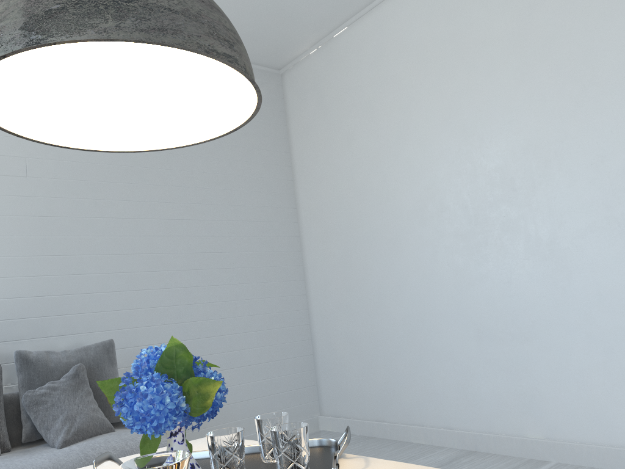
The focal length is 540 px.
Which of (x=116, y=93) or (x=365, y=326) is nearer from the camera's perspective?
(x=116, y=93)

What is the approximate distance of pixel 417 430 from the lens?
4302 mm

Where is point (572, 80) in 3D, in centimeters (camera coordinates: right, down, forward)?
(161, -102, 336)

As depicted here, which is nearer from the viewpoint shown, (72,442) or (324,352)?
(72,442)

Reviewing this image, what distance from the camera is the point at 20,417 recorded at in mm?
3336

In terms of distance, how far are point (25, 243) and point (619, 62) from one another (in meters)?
4.07

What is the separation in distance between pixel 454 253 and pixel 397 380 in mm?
1208

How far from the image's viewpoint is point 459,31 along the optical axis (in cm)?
400

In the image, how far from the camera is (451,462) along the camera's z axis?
145 inches

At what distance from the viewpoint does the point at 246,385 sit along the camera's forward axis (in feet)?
15.8

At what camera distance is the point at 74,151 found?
4244 mm

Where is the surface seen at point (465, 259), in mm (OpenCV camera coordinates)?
(1122, 109, 3972)

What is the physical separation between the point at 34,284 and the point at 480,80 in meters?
3.52

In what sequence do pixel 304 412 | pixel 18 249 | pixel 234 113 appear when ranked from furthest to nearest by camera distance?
pixel 304 412 → pixel 18 249 → pixel 234 113

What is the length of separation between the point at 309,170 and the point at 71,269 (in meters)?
2.39

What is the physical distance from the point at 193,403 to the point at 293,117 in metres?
4.76

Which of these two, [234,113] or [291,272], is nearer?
[234,113]

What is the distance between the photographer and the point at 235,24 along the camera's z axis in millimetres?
4726

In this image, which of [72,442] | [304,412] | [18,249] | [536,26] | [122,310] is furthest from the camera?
[304,412]

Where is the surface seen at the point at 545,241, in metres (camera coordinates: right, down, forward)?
(1.51, -0.02, 3.50)

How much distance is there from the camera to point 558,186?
343 cm

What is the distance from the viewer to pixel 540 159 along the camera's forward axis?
11.5 ft

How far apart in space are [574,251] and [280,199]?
290 centimetres
